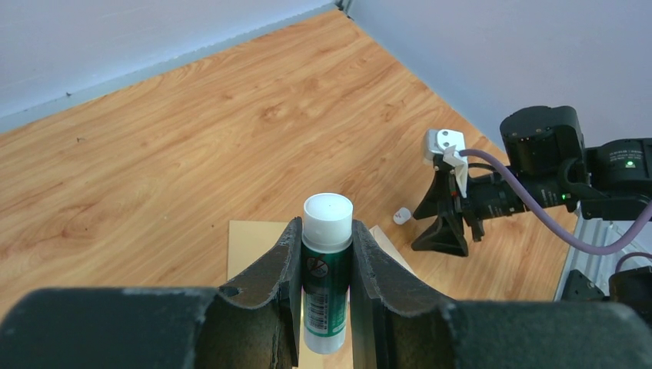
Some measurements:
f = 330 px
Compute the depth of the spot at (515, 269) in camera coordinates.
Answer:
That's 0.560 metres.
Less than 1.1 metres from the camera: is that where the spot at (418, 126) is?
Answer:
Yep.
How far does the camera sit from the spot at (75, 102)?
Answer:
Approximately 0.446 metres.
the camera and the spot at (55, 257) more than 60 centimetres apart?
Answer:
Nope.
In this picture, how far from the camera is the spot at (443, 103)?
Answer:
Close to 0.730 metres.
